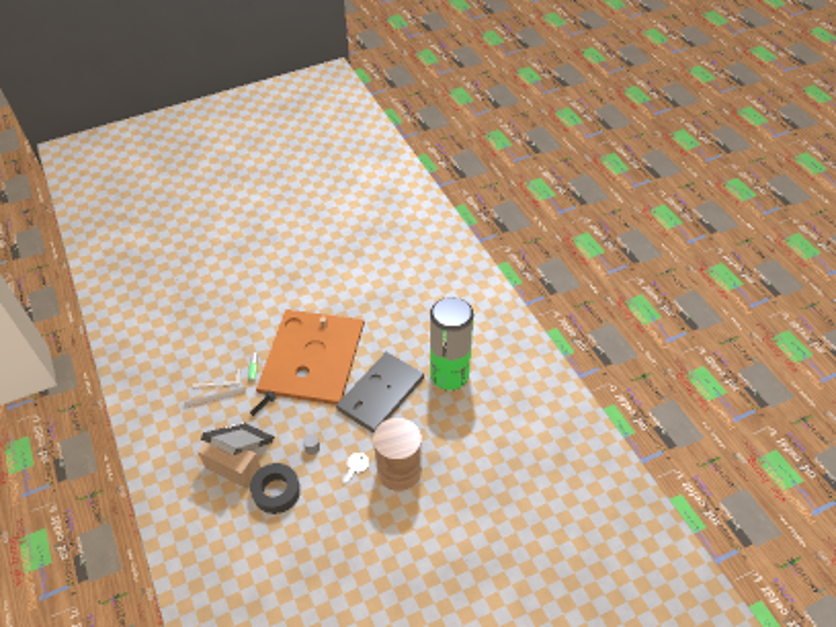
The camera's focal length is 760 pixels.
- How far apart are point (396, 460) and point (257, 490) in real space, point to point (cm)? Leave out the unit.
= 18
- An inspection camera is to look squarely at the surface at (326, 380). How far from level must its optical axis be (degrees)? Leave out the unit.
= 90
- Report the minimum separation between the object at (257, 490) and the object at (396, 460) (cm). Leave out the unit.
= 10
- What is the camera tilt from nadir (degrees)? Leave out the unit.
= 40
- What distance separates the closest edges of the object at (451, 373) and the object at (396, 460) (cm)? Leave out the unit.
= 10
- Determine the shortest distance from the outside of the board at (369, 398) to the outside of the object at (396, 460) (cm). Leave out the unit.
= 3
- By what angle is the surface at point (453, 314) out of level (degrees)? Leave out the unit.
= 1
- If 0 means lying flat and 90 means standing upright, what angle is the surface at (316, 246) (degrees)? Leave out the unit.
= 0
